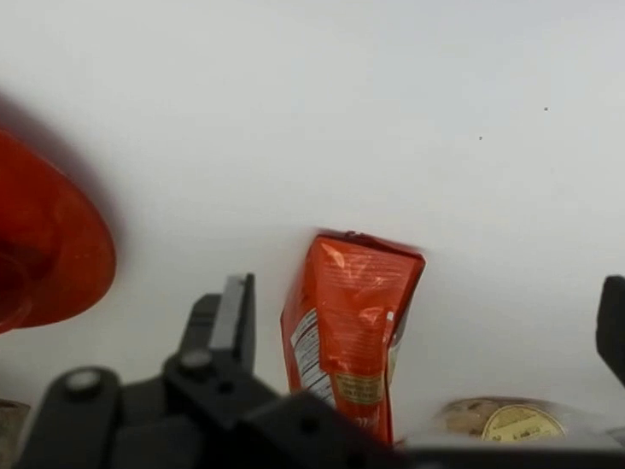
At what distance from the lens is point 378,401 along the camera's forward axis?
1.130 ft

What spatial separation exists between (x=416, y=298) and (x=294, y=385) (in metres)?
0.105

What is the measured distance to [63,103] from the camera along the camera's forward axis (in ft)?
1.021

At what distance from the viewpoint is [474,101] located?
29.7 centimetres

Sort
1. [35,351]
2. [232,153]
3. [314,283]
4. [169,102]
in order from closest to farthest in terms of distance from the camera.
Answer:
[169,102] → [232,153] → [314,283] → [35,351]

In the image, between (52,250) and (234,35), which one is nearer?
(234,35)

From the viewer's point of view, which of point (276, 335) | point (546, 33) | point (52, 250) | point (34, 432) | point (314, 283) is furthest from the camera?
point (276, 335)

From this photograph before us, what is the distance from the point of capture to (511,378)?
1.741ft

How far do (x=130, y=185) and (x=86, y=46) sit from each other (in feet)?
0.312

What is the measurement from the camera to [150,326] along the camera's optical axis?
0.495 meters

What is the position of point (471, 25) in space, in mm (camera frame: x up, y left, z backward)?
(88, -67, -265)

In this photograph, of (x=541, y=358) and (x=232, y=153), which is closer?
(x=232, y=153)

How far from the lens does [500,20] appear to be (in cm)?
26.2

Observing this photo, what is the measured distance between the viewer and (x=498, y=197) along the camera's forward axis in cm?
35.0

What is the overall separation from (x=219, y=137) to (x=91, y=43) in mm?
76

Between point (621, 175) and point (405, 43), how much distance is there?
5.70 inches

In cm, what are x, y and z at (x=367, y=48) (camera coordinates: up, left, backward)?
(8.2, -2.4, -27.6)

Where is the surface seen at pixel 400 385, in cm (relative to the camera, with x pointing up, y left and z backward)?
(-13.4, -7.7, -55.7)

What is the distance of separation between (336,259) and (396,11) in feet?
0.512

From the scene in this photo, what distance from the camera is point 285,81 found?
0.293m

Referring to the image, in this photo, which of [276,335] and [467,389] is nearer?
[276,335]

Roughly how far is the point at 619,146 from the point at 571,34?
0.077 metres

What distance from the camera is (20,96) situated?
309mm
